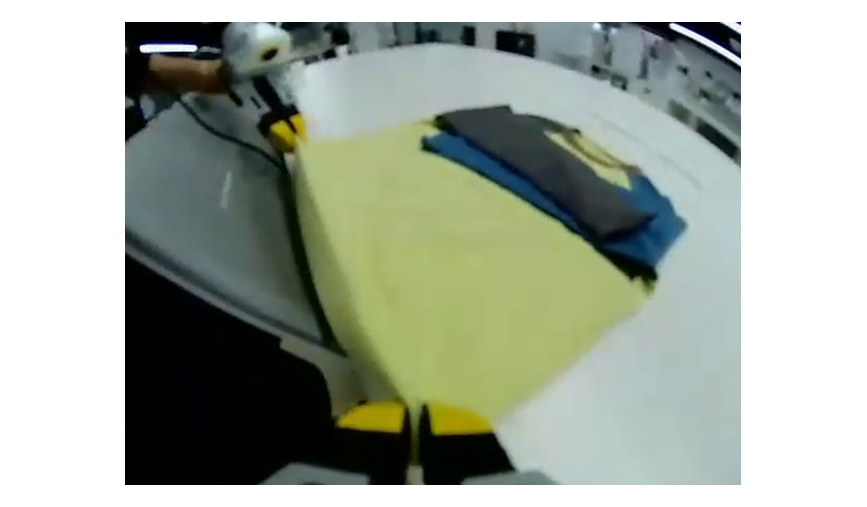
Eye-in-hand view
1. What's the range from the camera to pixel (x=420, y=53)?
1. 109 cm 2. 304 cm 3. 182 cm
1
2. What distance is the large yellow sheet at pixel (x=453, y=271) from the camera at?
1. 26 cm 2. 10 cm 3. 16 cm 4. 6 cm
3
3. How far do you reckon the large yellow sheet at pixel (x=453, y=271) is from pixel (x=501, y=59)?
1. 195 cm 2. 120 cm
2
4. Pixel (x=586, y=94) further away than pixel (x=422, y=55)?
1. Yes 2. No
2
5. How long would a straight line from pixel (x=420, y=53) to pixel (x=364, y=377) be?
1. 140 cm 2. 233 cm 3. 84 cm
1
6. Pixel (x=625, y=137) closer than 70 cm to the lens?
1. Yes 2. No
1
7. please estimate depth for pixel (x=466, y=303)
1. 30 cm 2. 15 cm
2
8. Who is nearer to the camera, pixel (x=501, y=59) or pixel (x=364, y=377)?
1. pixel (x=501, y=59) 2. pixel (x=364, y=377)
2
